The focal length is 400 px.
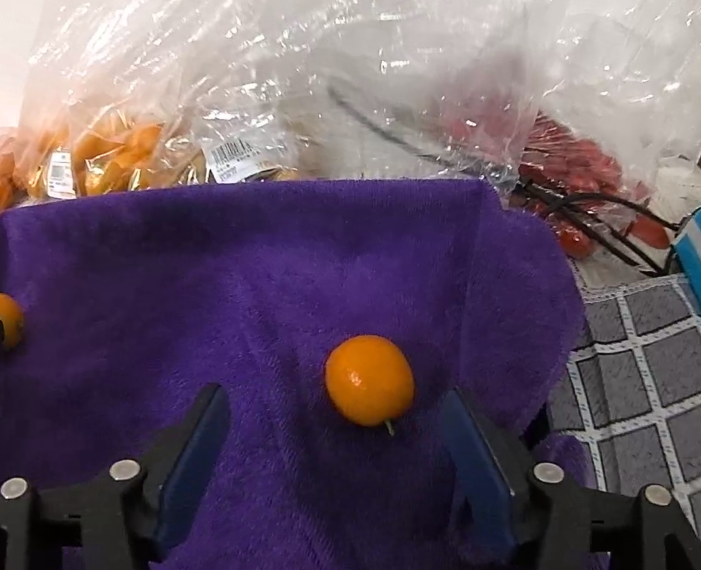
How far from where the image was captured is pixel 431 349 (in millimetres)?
168

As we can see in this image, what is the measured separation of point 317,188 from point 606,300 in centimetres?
15.7

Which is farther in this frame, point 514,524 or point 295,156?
point 295,156

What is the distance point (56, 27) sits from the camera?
0.608 ft

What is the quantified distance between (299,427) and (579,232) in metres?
0.176

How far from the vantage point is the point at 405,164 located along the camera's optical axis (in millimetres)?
216

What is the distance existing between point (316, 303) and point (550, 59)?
239 mm

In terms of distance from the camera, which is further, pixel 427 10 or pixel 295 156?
pixel 295 156

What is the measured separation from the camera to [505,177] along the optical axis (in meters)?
0.197

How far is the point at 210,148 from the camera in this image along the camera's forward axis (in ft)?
0.723

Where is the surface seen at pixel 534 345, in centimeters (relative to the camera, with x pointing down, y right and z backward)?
(2.2, 6.7, -13.5)

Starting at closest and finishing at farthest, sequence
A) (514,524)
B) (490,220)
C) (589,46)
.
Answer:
(514,524) → (490,220) → (589,46)

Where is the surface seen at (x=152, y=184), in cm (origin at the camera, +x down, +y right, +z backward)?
(-6.6, -12.7, -23.3)

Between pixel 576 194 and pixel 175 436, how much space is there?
0.223m

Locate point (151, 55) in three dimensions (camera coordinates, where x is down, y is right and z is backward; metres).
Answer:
(-0.158, -0.135, -0.220)

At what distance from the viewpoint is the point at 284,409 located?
153 mm

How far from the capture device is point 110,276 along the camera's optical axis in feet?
0.666

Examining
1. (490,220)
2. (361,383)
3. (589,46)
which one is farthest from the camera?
(589,46)

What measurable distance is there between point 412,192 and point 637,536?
0.167 meters

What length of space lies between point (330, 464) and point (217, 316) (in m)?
0.089

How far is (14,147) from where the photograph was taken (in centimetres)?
28.0

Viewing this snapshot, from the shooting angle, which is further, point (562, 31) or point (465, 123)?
point (562, 31)

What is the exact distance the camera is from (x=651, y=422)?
13.7 cm
